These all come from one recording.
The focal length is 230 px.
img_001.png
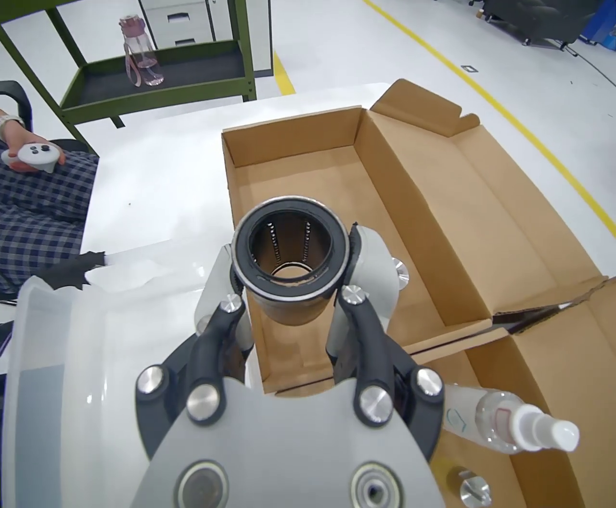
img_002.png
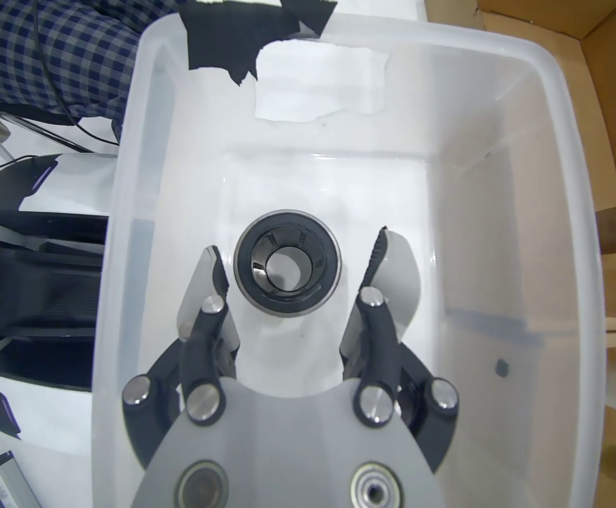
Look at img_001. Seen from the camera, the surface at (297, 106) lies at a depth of 17.7 inches.
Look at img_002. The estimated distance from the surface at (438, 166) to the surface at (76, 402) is 24.9 inches.
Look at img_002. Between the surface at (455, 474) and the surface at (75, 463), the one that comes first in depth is the surface at (455, 474).
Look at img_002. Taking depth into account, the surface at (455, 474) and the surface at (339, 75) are 10.3 inches apart.
